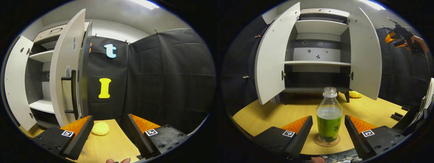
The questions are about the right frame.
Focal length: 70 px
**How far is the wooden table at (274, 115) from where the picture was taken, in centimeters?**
It's 30 cm away.

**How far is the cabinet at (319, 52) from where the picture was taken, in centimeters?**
It's 70 cm away.

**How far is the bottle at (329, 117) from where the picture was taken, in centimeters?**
It's 14 cm away.

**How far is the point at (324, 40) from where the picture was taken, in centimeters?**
It's 68 cm away.

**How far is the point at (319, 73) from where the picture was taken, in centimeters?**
It's 71 cm away.

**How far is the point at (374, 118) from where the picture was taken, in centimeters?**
It's 29 cm away.

